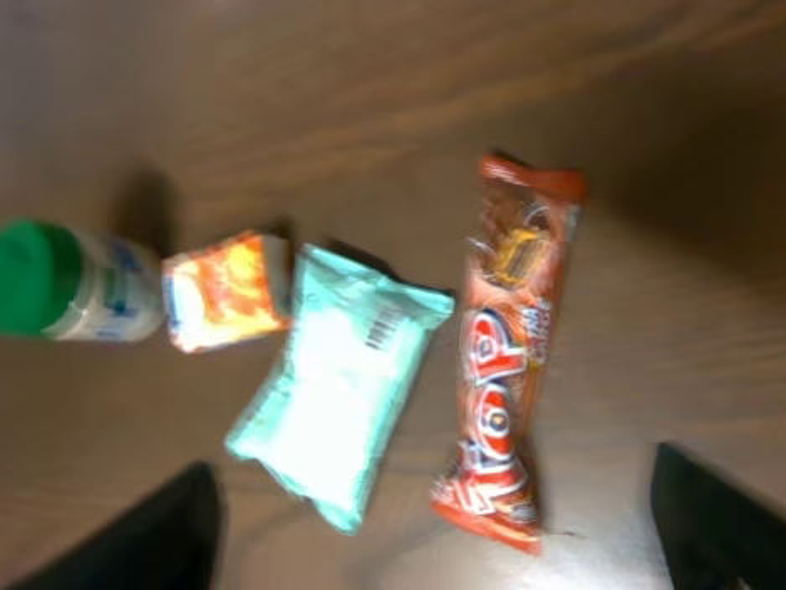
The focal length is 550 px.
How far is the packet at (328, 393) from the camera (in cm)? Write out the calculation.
Physical size ≈ 12.1 cm
Edge pixels: (287, 489), (380, 274)
Size in the image = sqrt((380 - 287)^2 + (489 - 274)^2) = 234 px
Depth = focal length * physical size / size in the image = 550 * 12.1 / 234 = 28.4 cm
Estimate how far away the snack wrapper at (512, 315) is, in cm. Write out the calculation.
Physical size ≈ 17.3 cm
Edge pixels: (484, 535), (531, 170)
Size in the image = sqrt((531 - 484)^2 + (535 - 170)^2) = 368 px
Depth = focal length * physical size / size in the image = 550 * 17.3 / 368 = 25.9 cm
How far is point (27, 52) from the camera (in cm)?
45.7
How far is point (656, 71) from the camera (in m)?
0.251
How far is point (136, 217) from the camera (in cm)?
38.2
